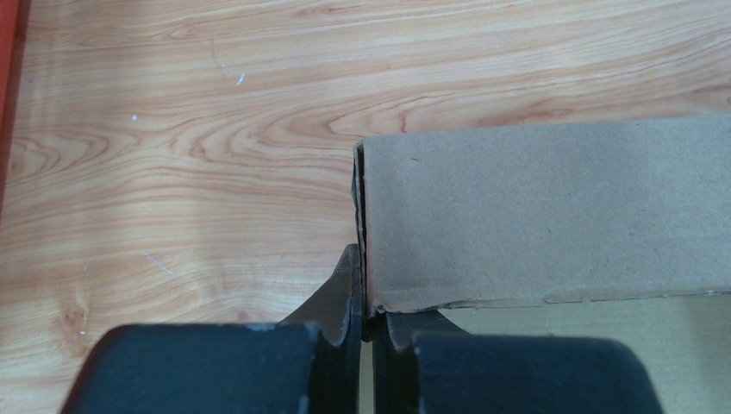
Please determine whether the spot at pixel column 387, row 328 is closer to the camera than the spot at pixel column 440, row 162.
Yes
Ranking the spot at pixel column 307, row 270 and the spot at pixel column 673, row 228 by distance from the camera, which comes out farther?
The spot at pixel column 307, row 270
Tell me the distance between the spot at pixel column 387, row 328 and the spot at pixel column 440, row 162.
About 46 mm
